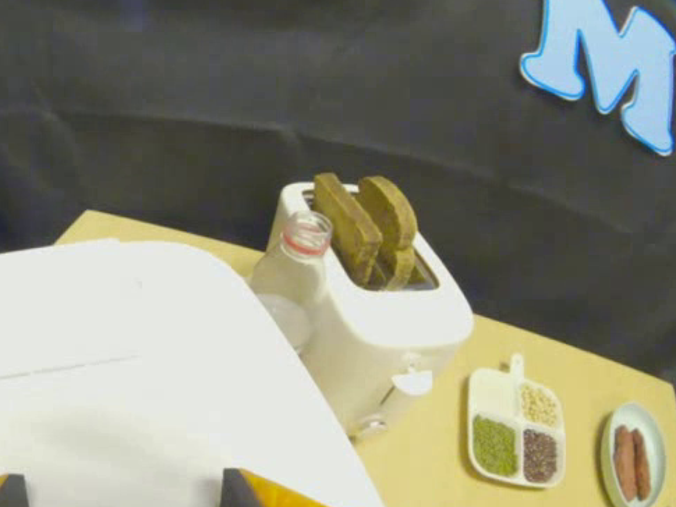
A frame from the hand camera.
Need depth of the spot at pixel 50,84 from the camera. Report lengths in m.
0.495 meters
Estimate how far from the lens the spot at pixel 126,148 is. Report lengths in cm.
58.0 centimeters
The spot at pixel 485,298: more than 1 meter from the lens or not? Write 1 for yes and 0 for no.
0
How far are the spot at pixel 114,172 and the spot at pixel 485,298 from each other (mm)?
690 millimeters
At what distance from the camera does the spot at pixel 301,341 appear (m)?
0.387 meters
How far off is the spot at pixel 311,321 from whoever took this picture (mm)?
388 millimeters
